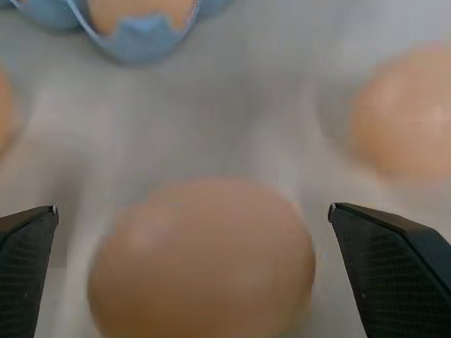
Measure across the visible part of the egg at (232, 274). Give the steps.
Physical size ~ 5.0 cm
Edges: (90, 274), (313, 274)
Size in pixels = 313 - 90 = 223 px
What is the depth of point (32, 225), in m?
0.083
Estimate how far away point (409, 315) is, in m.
0.069
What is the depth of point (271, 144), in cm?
13.7
